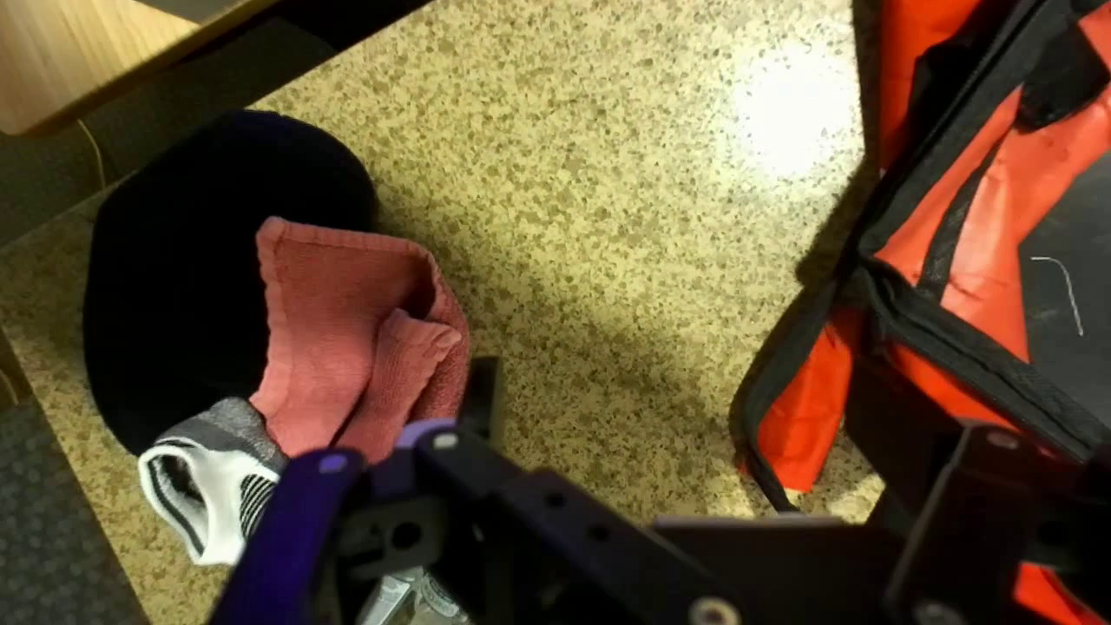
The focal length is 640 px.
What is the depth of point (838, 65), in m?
0.326
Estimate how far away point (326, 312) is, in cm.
32.5
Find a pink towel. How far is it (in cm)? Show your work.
Pixel: (368, 352)
Edges: (270, 337), (468, 344)
Span in pixels = √((468 - 270)² + (344 - 337)²) = 198 px
Real span ≈ 10.4 cm
Distance = focal length × real span / span in pixels = 640 × 10.4 / 198 = 33.6 cm
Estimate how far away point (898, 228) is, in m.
0.269
